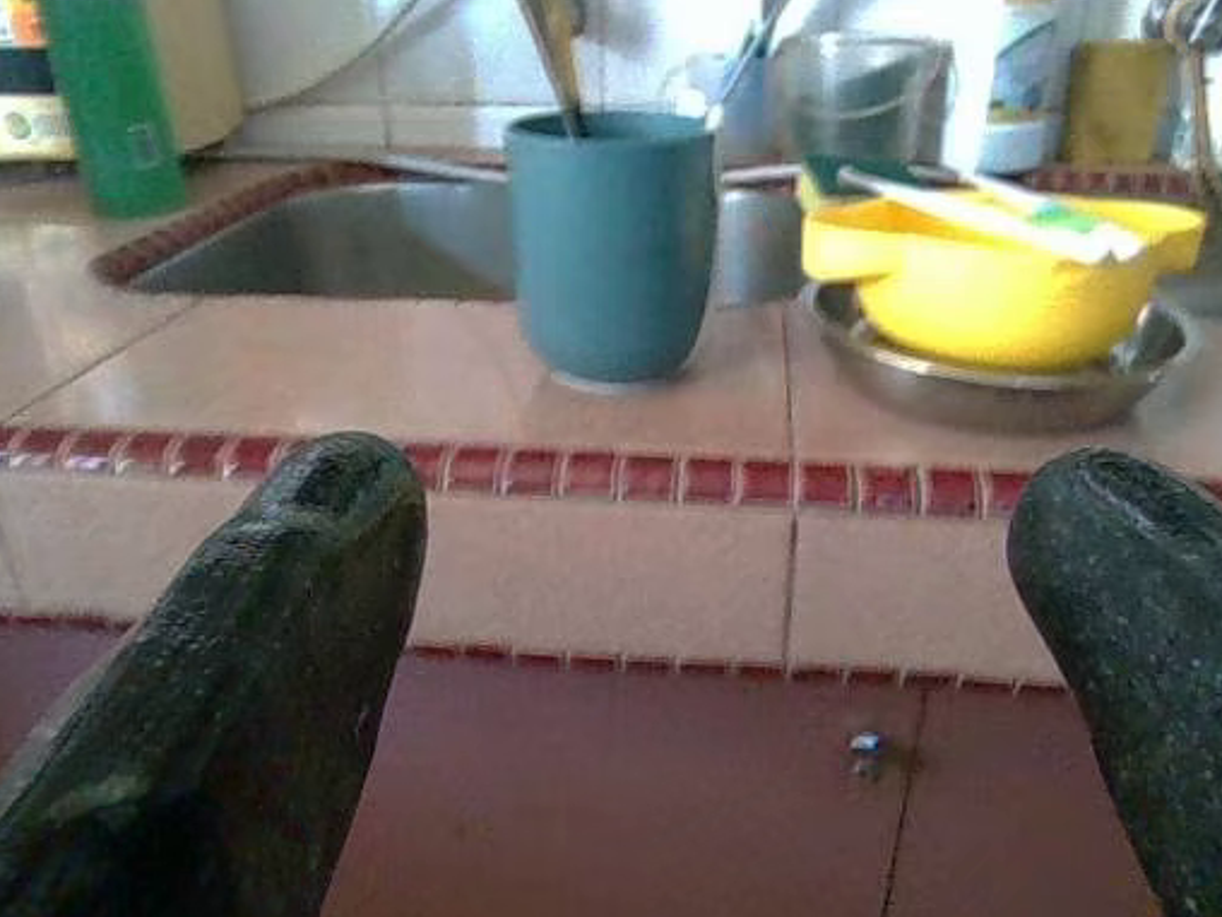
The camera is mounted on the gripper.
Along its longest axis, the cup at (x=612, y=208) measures 4.3 inches.
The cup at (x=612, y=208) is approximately 2.8 inches in width.
